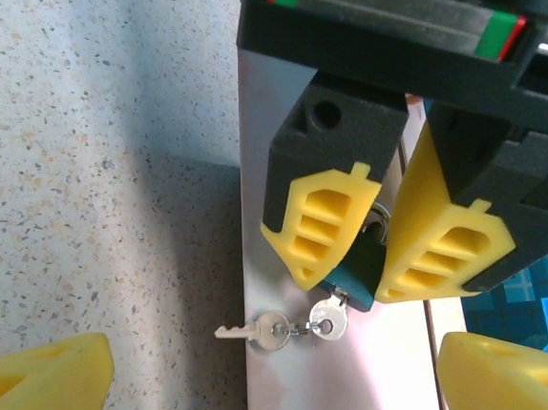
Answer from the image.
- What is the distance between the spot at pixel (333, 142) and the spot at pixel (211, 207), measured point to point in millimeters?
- approximately 219 mm
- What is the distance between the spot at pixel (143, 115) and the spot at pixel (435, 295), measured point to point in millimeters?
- approximately 204 mm
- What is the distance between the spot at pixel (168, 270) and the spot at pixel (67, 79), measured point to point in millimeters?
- approximately 121 mm
